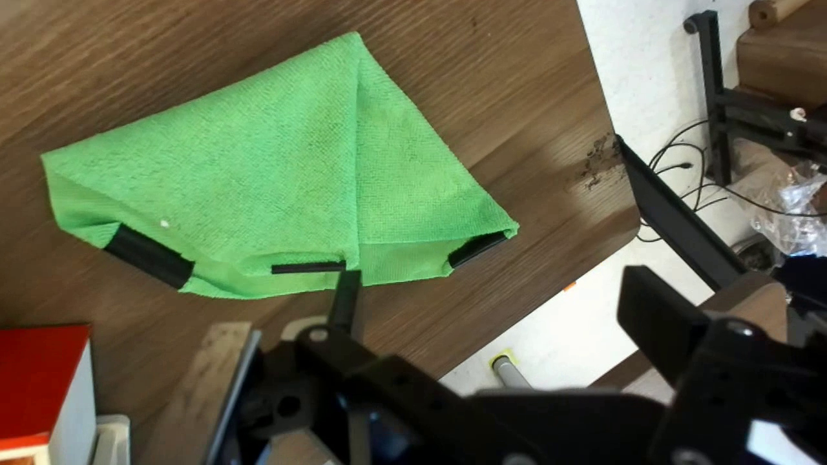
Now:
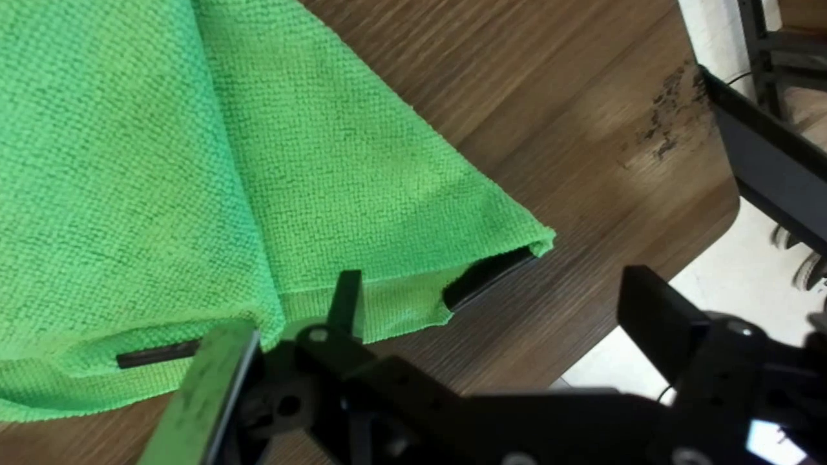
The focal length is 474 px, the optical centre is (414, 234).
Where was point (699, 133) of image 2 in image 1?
[615, 176]
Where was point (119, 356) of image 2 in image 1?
[272, 266]
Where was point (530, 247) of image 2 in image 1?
[504, 231]
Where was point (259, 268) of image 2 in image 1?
[353, 226]
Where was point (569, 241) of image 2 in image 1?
[528, 234]
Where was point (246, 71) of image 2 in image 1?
[367, 120]
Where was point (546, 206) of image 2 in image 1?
[516, 211]
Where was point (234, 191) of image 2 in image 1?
[352, 182]
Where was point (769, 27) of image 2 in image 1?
[726, 85]
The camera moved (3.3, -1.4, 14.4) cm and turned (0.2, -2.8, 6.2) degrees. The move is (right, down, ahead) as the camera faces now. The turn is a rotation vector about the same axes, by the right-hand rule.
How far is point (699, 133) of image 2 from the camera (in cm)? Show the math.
Same point in image 1: (615, 176)
Lens distortion: small
Corrected for the turn = (615, 176) rotated by (-0.2, 2.8, -6.2) degrees = (635, 153)
Shift in x = 635 - 699 = -64 px
Pixels from centre = 635 - 414 = 221 px
Depth = (focal length * move right - pixels from centre * move ahead) / shift = (474 * 3.3 - 221 * 14.4) / (-64) = (1564.2 - 3182.4) / (-64) = -1618.2 / (-64) = 25.3 cm
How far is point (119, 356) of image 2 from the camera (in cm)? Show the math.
Same point in image 1: (272, 266)
Lens distortion: small
Corrected for the turn = (272, 266) rotated by (-0.2, 2.8, -6.2) degrees = (301, 281)
Shift in x = 301 - 119 = 182 px
Pixels from centre = 301 - 414 = -113 px
Depth = (focal length * move right - pixels from centre * move ahead) / shift = (474 * 3.3 - (-113) * 14.4) / 182 = (1564.2 - (-1627.2)) / 182 = 3191.4 / 182 = 17.5 cm
